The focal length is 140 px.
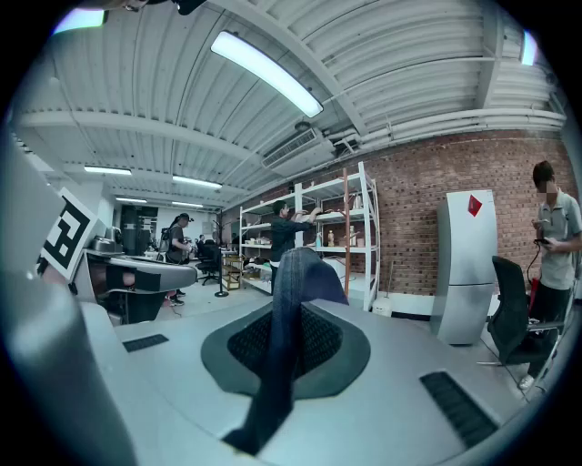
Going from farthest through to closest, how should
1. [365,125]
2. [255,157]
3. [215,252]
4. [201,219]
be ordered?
1. [201,219]
2. [215,252]
3. [255,157]
4. [365,125]

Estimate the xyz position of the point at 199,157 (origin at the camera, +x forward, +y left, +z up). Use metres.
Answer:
(2.403, 1.948, 1.541)

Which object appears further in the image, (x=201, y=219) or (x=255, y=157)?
(x=201, y=219)

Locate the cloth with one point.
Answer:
(305, 273)

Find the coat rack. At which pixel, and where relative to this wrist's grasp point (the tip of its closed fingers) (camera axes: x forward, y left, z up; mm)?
(347, 227), offset (920, -448, 65)

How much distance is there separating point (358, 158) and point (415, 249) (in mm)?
1633

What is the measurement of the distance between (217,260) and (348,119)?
4.01m

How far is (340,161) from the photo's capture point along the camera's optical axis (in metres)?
2.24

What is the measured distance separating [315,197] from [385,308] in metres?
1.92

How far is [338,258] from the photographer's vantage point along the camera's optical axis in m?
1.72

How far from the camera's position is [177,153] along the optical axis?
211.7 centimetres

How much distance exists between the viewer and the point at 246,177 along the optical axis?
140.06 inches

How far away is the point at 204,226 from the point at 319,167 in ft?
18.13

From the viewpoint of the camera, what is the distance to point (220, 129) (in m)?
1.77

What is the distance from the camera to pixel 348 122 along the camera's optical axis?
5.533 feet

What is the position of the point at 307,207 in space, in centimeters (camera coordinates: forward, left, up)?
(265.4, -32.4, 42.2)

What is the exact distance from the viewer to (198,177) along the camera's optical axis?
10.701ft

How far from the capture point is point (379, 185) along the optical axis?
1.79 meters

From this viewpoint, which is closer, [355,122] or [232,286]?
[355,122]
